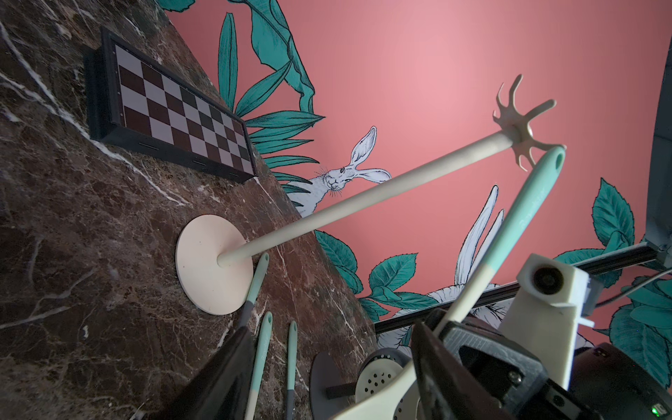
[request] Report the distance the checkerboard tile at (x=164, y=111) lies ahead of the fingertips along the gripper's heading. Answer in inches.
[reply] 10.6 inches
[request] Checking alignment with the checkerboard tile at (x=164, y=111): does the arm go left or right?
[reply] left
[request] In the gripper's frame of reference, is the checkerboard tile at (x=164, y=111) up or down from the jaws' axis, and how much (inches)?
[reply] 1.9 inches up
